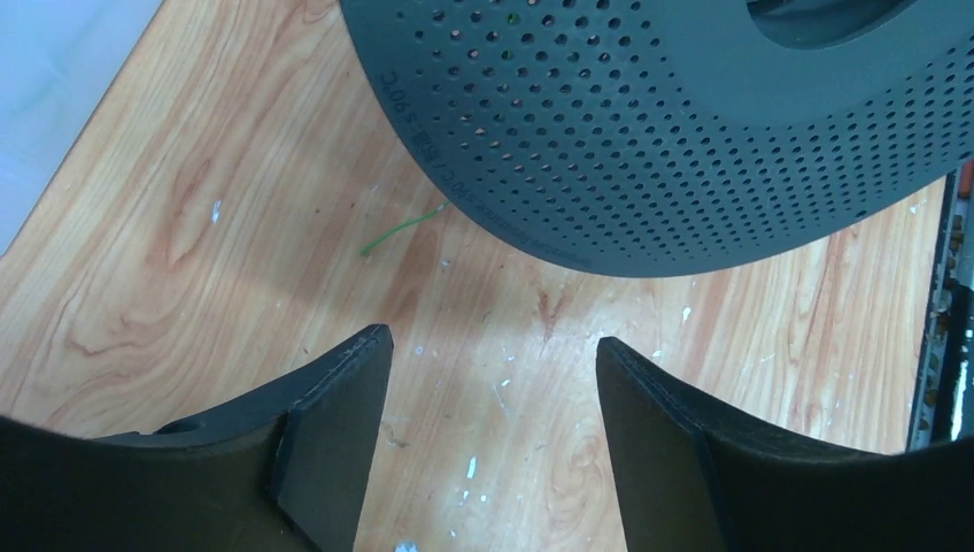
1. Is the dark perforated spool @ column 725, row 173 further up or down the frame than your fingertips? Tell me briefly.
In the frame, the dark perforated spool @ column 725, row 173 appears further up.
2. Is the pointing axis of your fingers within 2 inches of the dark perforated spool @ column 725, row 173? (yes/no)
No.
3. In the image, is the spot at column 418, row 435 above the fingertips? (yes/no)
No.
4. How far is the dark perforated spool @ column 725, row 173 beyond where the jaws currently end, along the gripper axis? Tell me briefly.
Around 0.7 inches to go.
